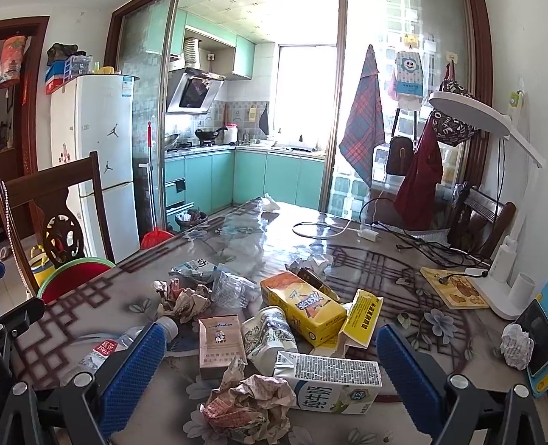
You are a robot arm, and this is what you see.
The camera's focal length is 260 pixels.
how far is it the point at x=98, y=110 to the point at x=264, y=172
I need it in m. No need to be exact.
2.0 m.
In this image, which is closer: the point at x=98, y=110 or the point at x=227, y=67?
The point at x=98, y=110.
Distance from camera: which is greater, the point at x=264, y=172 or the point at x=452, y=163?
The point at x=264, y=172.
